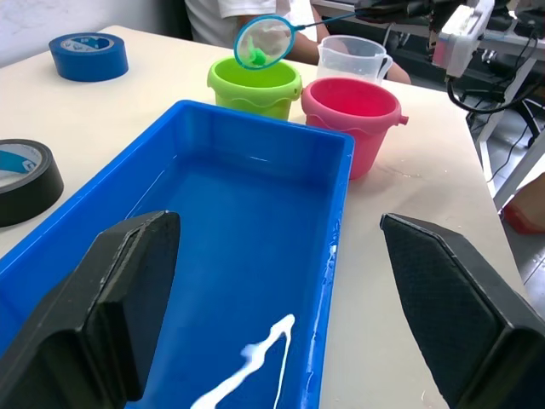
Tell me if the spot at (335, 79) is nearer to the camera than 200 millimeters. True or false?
false
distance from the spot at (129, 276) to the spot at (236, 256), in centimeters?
22.1 centimeters
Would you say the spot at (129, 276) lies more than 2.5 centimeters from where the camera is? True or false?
true
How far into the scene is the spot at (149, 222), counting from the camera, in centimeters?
7.7 centimeters
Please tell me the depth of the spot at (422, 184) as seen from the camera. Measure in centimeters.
41.3 centimeters
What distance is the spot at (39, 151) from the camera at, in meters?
0.319 meters
